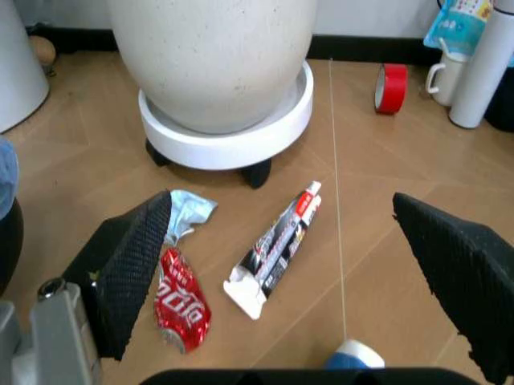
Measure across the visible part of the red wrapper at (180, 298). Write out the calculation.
Actual size ~ 7.2 cm
Endpoints: (154, 310), (202, 289)
Size in pixels = sqrt((202 - 154)**2 + (310 - 289)**2) = 52 px
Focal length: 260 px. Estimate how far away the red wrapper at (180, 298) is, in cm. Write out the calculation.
Depth = focal length * actual size / size in pixels = 260 * 7.2 / 52 = 36.0 cm
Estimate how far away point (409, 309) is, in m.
0.406
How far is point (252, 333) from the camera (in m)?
0.395
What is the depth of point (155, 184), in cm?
57.9
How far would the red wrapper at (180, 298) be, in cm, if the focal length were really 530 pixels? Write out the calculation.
Depth = focal length * actual size / size in pixels = 530 * 7.2 / 52 = 73.4 cm
